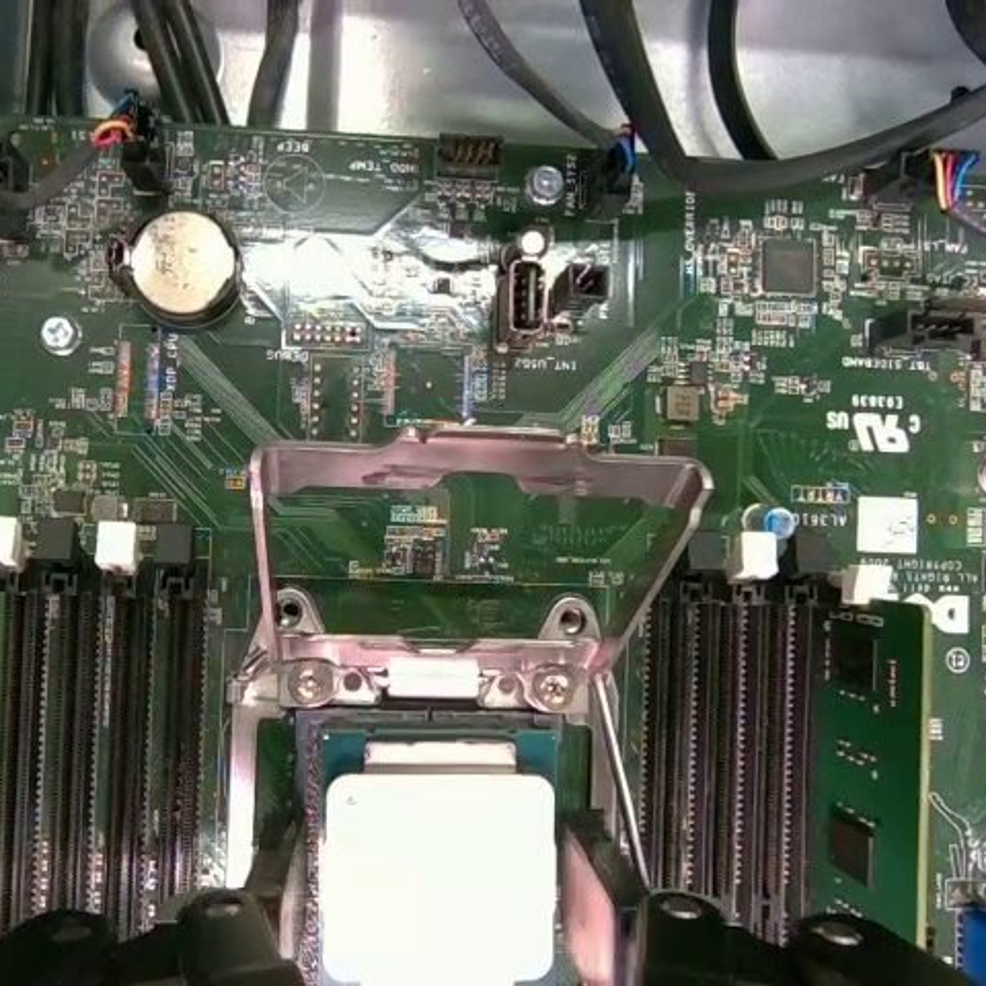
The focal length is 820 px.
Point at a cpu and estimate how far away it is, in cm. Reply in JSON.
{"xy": [432, 865], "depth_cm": 14.7}
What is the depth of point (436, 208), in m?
0.164
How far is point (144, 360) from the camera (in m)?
0.159
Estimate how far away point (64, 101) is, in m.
0.174
